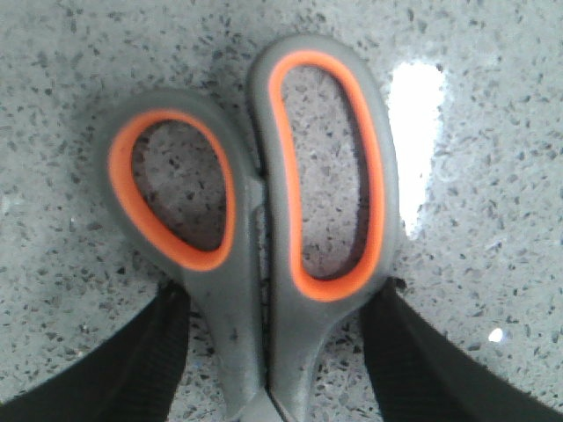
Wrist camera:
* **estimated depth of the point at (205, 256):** 4.5 in.
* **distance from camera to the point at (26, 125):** 4.7 in.
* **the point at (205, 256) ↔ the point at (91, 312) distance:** 1.6 in.
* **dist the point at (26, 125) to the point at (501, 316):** 5.6 in.
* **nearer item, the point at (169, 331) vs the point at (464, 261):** The point at (169, 331).
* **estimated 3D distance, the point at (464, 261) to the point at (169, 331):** 3.2 in.
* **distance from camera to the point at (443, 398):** 2.8 in.
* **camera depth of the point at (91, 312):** 5.0 in.
